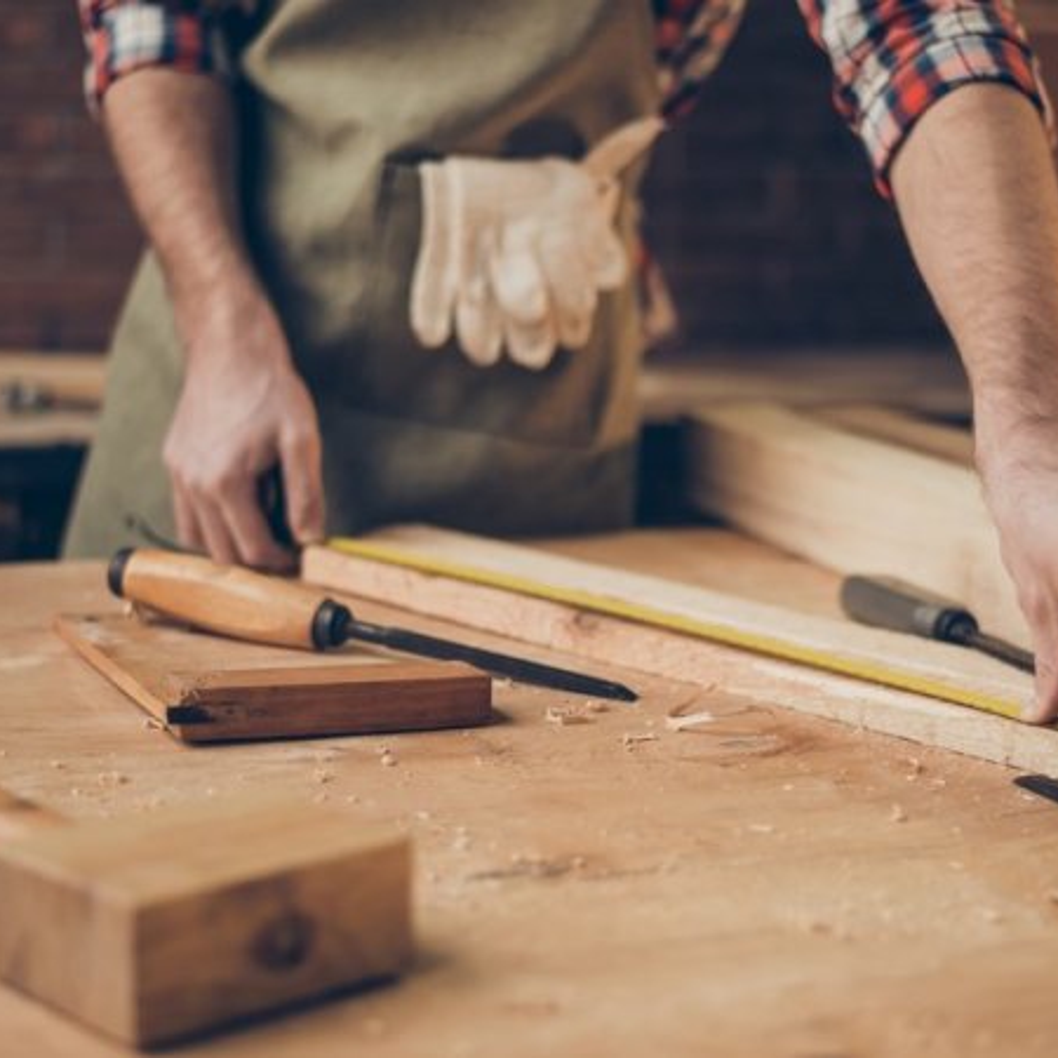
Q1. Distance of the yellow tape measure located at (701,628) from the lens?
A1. roughly 1735mm

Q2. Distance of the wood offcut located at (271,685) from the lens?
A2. roughly 1574mm

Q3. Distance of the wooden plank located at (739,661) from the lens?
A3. roughly 1697mm

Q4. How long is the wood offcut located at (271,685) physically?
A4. roughly 229mm

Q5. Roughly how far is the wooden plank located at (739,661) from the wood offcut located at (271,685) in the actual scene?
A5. roughly 273mm

